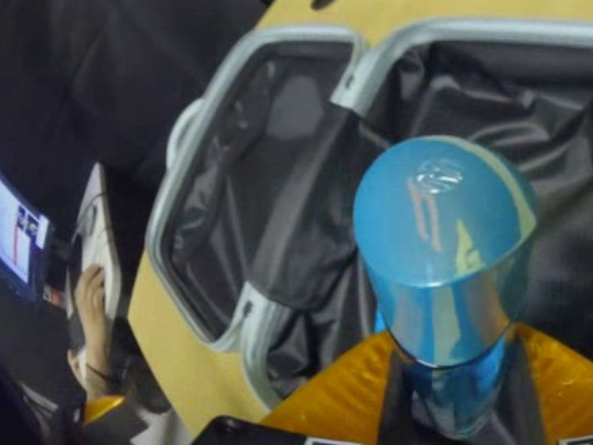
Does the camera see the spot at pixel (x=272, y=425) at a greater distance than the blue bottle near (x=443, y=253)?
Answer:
yes
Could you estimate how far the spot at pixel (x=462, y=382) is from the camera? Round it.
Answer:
11 centimeters from the camera.
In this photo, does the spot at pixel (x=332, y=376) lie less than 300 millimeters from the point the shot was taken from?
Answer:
yes
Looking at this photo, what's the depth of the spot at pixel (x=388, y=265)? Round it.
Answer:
The spot at pixel (x=388, y=265) sits about 8 centimeters away.
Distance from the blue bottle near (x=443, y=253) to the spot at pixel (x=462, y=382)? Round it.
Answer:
~6 centimeters
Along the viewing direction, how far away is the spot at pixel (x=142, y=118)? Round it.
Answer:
Depth: 82 centimeters.
